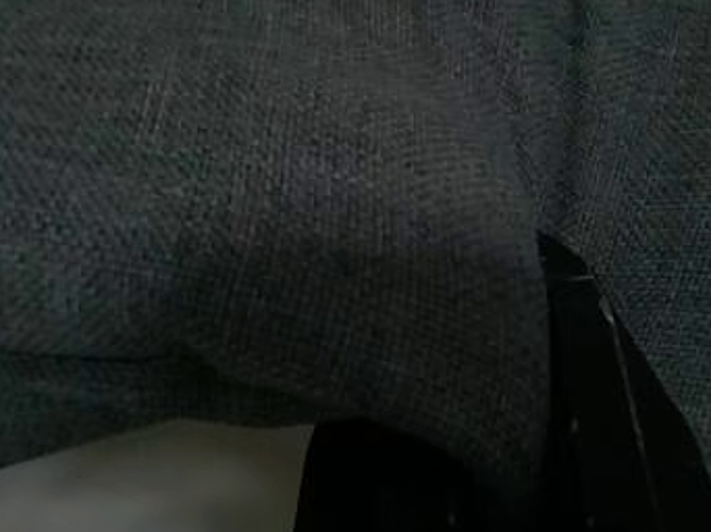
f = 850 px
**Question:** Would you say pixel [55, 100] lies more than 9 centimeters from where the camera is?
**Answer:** no

